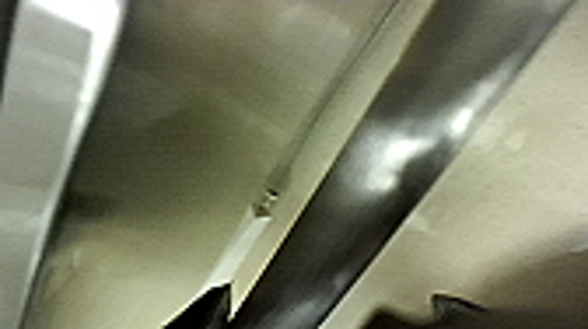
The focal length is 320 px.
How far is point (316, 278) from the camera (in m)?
0.114
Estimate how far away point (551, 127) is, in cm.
59.8
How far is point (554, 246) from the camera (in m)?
0.589
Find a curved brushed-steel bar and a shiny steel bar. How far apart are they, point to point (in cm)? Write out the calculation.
Curved brushed-steel bar: at (477, 36), depth ≈ 8.8 cm
Shiny steel bar: at (64, 33), depth ≈ 10.7 cm
Gap across the image ≈ 12.9 cm
Depth gap = 10.7 - 8.8 = 1.9 cm
Straight-line distance = sqrt(gap across the image^2 + depth gap^2) = sqrt(12.9^2 + 1.9^2) = 13.0 cm
